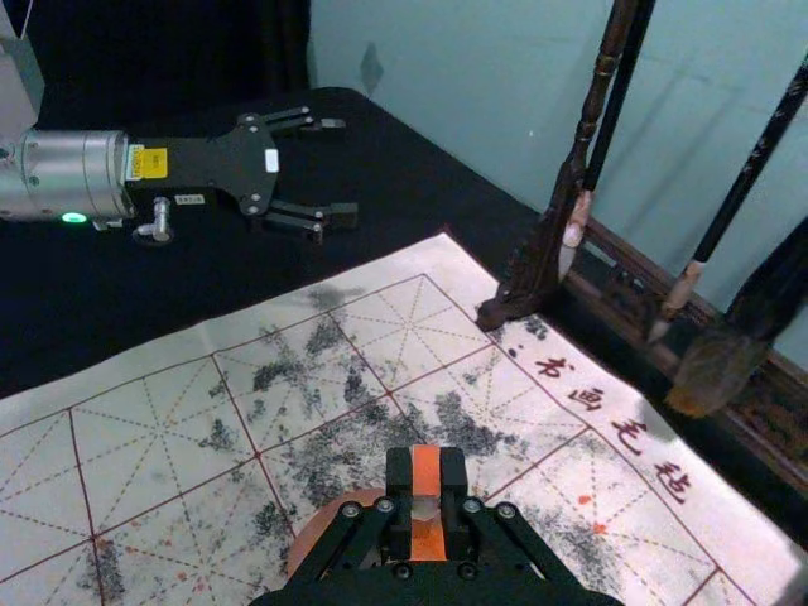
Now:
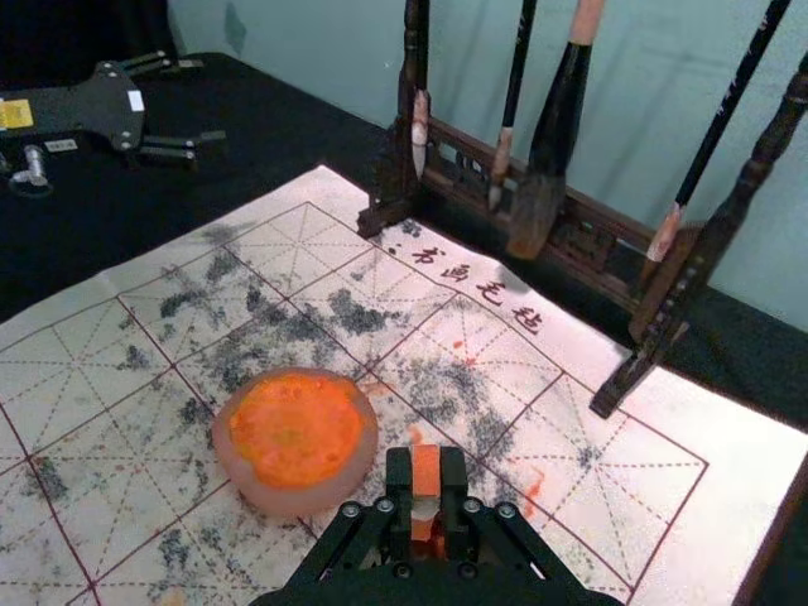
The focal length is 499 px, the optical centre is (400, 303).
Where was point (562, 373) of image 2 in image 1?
[716, 569]
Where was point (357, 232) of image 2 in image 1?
[475, 322]
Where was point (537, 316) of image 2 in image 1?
[684, 477]
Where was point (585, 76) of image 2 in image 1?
out of view
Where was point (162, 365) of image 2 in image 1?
[245, 451]
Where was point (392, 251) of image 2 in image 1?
[512, 354]
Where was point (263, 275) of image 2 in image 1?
[366, 358]
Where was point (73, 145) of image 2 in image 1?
[201, 200]
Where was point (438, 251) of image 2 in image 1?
[566, 364]
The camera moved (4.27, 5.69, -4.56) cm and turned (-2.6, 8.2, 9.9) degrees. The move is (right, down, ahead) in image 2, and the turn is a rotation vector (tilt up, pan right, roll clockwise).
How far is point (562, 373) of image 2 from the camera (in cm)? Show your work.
Same point in image 1: (716, 569)
Lens distortion: small
Without the rotation = (716, 569) rotated by (2.6, -8.2, -9.9) degrees = (653, 475)
Shift in y = 475 - 373 = 102 px
Pixels from centre = 475 - 303 = 172 px
Depth = (focal length · move down - pixels from centre · move ahead) / shift = (499 · 5.69 - 172 · (-4.56)) / 102 = (2839.31 - (-784.32)) / 102 = 3623.63 / 102 = 35.5 cm
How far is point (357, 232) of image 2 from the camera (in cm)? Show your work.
Same point in image 1: (475, 322)
Lens distortion: small
Without the rotation = (475, 322) rotated by (2.6, -8.2, -9.9) degrees = (404, 292)
Shift in y = 292 - 232 = 60 px
Pixels from centre = 292 - 303 = -11 px
Depth = (focal length · move down - pixels from centre · move ahead) / shift = (499 · 5.69 - (-11) · (-4.56)) / 60 = (2839.31 - 50.16) / 60 = 2789.15 / 60 = 46.5 cm
